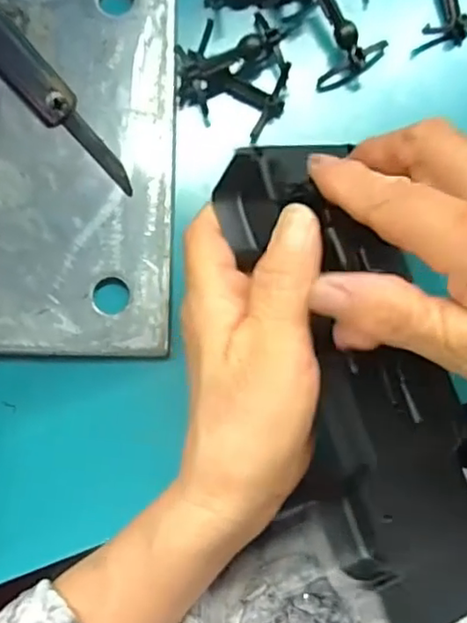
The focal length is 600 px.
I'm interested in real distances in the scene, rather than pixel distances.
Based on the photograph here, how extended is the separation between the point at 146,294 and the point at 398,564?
162 mm

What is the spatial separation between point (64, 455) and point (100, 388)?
3.9cm

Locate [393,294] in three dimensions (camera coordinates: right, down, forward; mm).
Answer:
(51, -5, 197)

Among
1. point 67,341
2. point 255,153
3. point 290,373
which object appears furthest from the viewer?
point 67,341

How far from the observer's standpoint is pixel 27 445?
0.972ft

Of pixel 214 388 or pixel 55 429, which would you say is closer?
pixel 214 388

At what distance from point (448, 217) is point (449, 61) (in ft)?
2.35

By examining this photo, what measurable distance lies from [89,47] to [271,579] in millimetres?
276

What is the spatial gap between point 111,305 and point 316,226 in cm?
11.5

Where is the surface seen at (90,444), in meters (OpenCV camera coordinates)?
(-0.074, 0.069, 0.303)

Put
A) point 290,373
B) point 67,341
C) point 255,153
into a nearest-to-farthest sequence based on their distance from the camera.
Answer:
point 290,373
point 255,153
point 67,341

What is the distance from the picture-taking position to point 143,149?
0.30m

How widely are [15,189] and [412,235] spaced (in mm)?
194

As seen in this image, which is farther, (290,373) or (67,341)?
(67,341)

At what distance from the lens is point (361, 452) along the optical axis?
0.22m

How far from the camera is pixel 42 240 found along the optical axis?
29.4 centimetres

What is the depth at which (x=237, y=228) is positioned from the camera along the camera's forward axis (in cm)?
25.4

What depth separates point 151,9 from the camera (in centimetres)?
30.2

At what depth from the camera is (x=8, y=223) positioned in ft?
0.97

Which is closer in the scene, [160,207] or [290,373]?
[290,373]

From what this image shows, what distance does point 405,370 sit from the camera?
0.25 metres

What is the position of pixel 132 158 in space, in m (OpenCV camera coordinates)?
(-0.049, -0.073, 0.297)

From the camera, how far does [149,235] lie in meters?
0.29
